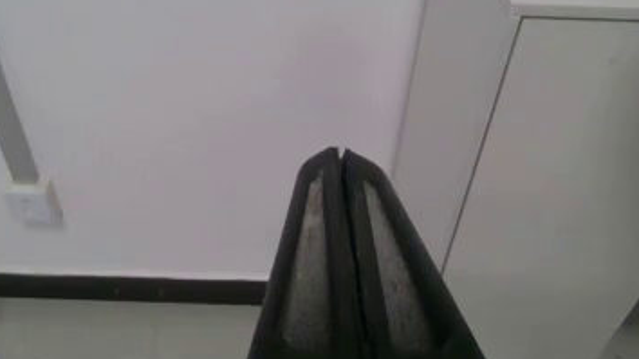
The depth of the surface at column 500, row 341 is 29.2 inches.
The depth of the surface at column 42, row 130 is 32.7 inches.
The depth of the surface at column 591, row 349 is 30.1 inches.
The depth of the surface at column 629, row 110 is 19.5 inches.
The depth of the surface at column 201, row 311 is 42.9 inches.
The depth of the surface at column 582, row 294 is 26.7 inches.
